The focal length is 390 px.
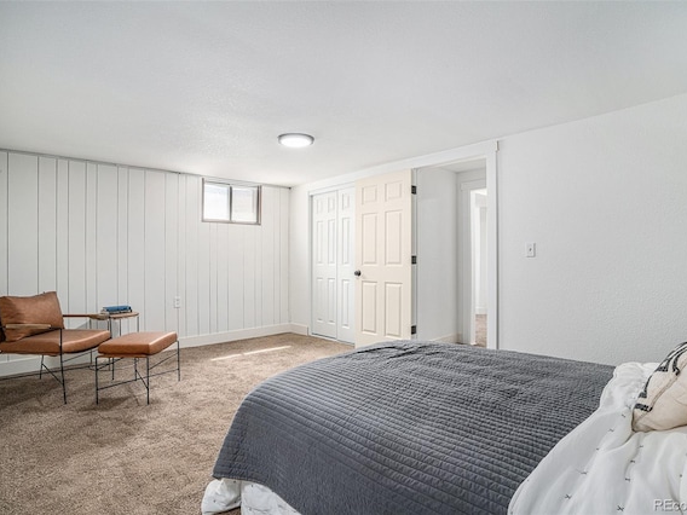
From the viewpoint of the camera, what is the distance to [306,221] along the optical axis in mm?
5798

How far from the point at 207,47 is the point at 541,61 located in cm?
181

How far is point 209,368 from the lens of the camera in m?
4.05

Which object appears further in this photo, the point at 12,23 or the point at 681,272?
the point at 681,272

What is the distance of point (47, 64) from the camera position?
2.18 meters

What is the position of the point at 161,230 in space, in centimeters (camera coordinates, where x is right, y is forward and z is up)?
(-224, 483, 34)

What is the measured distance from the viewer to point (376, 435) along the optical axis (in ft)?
3.95

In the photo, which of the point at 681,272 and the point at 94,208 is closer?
the point at 681,272

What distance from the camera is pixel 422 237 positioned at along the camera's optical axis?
4544mm

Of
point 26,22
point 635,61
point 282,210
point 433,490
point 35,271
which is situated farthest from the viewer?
point 282,210

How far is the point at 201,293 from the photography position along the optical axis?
514 centimetres

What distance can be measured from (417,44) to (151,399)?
3.16 meters

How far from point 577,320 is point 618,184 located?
108 cm

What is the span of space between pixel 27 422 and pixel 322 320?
11.4 ft

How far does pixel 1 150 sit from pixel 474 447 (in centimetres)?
488

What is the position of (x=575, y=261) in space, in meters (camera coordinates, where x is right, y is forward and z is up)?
(1.85, 3.12, -0.03)

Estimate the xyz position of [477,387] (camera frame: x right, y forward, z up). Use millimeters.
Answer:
(539, 1580, -524)

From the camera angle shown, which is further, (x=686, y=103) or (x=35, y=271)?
(x=35, y=271)

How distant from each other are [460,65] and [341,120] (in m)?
1.12

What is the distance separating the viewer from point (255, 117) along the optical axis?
3035 mm

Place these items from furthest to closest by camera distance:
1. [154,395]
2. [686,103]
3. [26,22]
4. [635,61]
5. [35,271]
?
[35,271] > [154,395] > [686,103] > [635,61] > [26,22]

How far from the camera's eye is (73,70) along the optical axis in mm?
2254

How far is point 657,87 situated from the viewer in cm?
252
